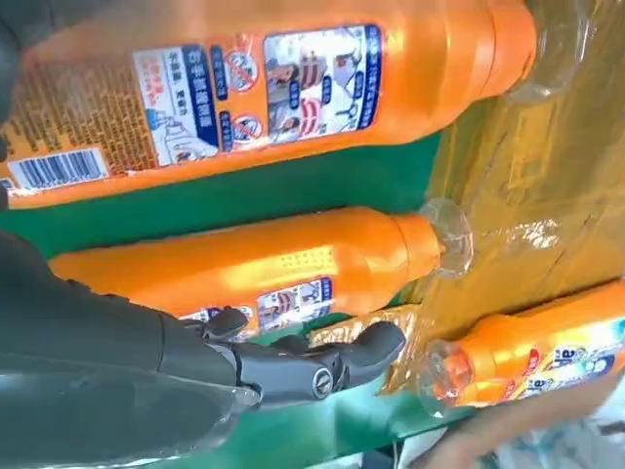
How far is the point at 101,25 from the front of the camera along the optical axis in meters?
0.139

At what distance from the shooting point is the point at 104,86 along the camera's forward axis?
5.87 inches

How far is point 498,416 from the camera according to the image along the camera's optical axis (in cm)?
74.2

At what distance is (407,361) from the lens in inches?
22.05

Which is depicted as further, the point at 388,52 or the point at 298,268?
the point at 298,268

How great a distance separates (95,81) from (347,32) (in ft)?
0.324

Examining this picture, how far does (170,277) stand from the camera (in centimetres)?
24.9

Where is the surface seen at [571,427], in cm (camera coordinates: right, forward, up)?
(48.2, 79.3, -36.0)

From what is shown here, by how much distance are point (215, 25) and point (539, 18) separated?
164 millimetres

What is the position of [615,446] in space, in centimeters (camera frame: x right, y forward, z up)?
(51.2, 72.3, -35.8)

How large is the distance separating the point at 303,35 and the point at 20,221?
8.09 inches

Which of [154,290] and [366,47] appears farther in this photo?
[154,290]

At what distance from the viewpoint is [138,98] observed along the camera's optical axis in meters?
0.156

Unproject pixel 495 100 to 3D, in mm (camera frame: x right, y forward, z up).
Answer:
(127, 297, 93)

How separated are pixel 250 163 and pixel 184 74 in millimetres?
57

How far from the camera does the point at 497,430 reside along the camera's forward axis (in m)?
0.740

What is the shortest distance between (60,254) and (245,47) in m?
0.194

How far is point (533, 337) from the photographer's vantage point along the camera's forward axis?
0.483 meters

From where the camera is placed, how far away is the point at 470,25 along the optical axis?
18.9cm

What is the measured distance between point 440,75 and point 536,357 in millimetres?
409

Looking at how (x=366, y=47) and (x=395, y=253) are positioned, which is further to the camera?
(x=395, y=253)
